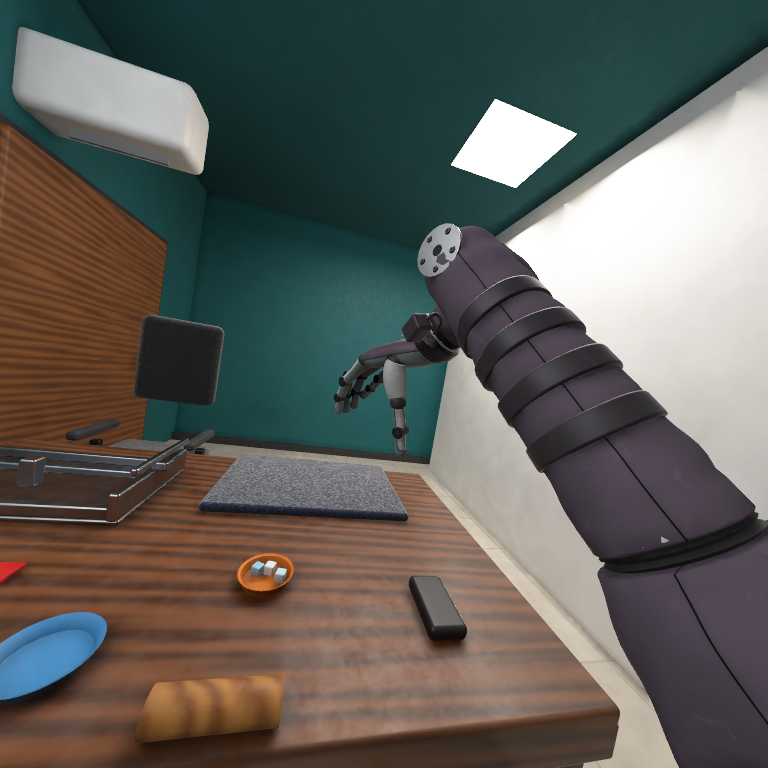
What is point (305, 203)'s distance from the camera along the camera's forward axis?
133.89 inches

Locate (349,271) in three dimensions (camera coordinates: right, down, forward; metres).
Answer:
(-0.469, -1.528, 3.954)

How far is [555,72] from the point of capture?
159.4 cm

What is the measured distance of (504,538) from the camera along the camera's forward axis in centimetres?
242.0

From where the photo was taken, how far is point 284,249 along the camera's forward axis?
375.7 cm

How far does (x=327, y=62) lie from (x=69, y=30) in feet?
4.67

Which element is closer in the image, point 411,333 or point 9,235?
point 411,333

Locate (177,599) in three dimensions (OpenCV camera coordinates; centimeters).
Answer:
(-43.5, 45.4, 61.3)

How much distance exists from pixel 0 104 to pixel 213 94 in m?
1.22

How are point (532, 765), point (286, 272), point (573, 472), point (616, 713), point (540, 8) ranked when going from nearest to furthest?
point (573, 472) → point (532, 765) → point (616, 713) → point (540, 8) → point (286, 272)

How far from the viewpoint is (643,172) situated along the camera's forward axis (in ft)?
5.75

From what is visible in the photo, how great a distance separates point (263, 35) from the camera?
165.8cm

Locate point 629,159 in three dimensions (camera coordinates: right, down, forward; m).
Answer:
(1.565, -1.431, 1.855)

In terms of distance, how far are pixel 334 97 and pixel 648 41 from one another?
1730 mm

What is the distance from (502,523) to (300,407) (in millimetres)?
2752

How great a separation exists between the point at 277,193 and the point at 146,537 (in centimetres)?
363.1

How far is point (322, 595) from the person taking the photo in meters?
0.69

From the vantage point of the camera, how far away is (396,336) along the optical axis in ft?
13.68

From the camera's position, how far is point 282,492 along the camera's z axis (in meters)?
1.09

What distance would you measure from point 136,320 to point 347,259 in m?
2.46

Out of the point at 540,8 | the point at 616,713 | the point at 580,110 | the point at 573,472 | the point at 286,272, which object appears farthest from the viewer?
the point at 286,272

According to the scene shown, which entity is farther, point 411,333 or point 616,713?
point 616,713

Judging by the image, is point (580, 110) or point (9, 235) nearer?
point (9, 235)
